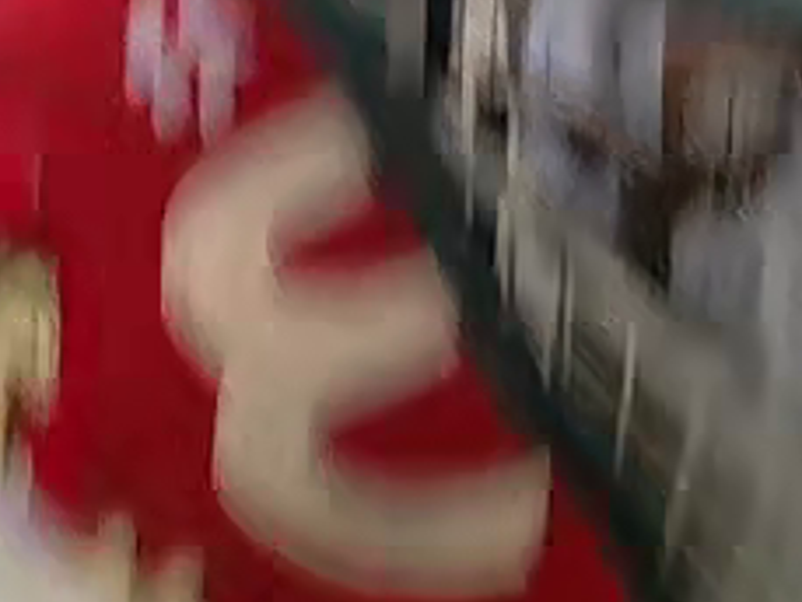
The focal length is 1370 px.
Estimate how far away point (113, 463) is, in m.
0.17
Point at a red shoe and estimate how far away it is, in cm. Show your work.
Location: (120, 110)
Endpoints: (141, 537), (454, 301)
Apparent size = √((454 − 141)² + (537 − 301)²) = 392 px
Real size ≈ 4.9 cm
Distance = focal length × real size ÷ apparent size = 1370 × 4.9 ÷ 392 = 17.1 cm
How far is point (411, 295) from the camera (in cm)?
16.2
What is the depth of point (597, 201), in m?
0.18
